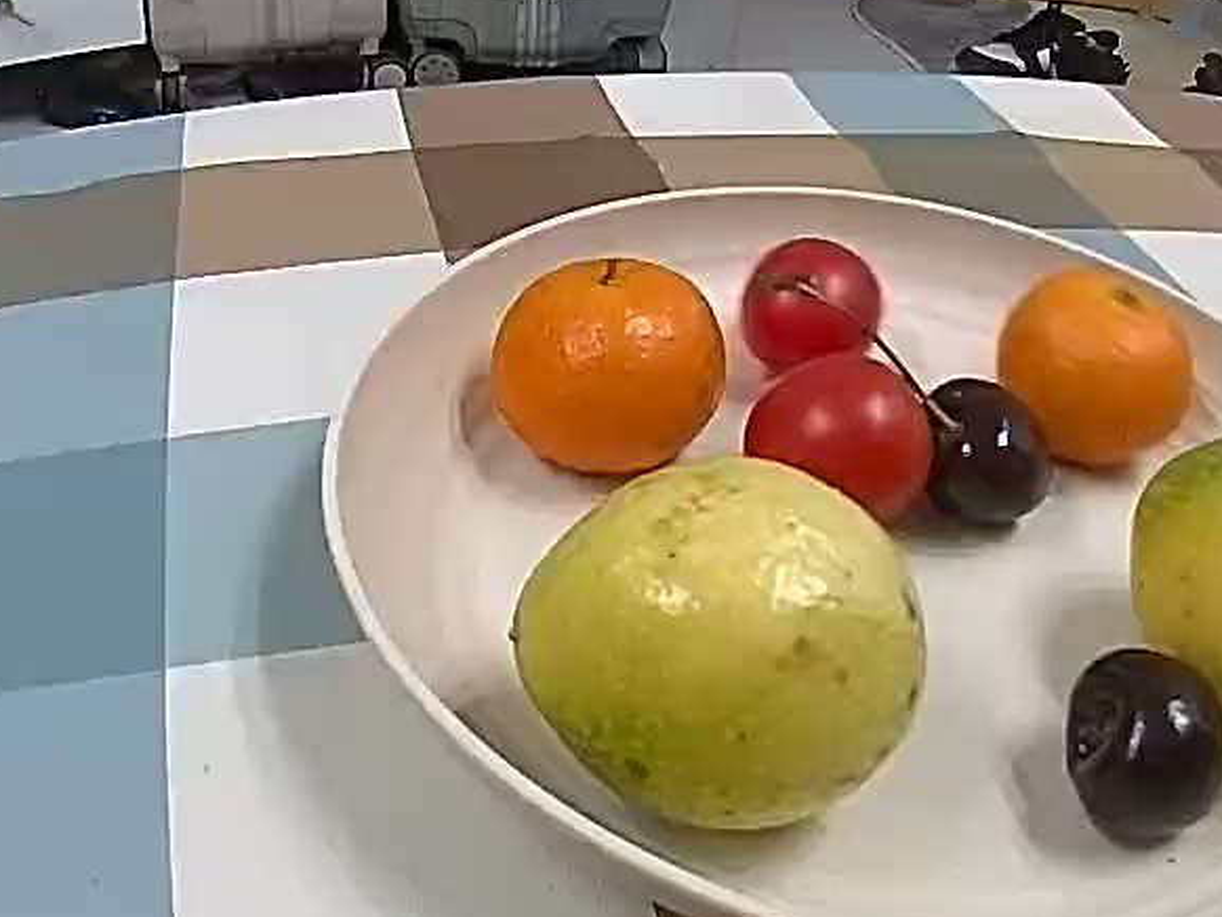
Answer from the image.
Report the point-to-point distance between the cream plate @ (955, 863) and the green-yellow fruit @ (722, 636). Give it in centimeters. Round it.
7
Estimate the green-yellow fruit @ (722, 636)'s real width, not how big it looks in the image. Give it in centimeters. Round it.
6
What is the distance between the camera and the dark cherry @ (1143, 722) in centimeters? Round it.
22
